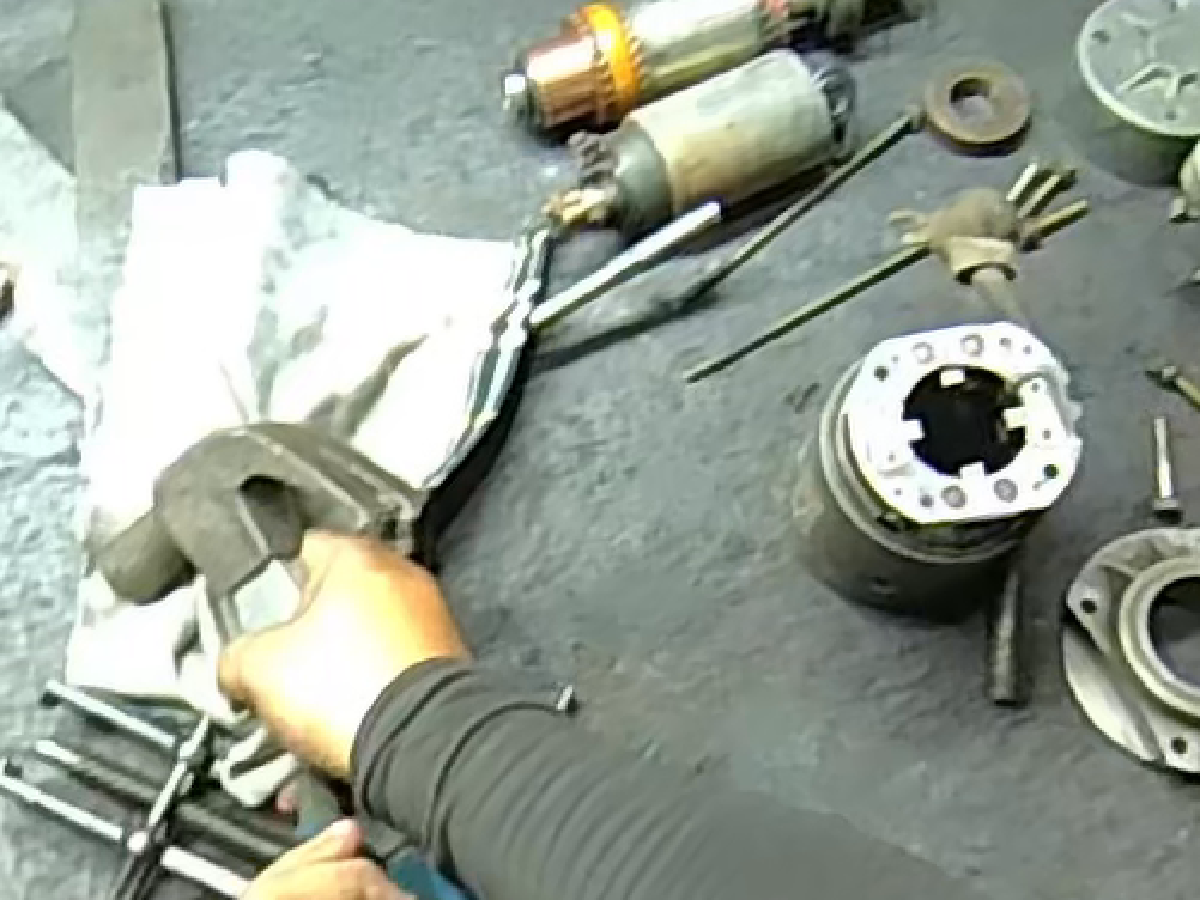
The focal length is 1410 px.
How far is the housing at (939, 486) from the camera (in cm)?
49.8
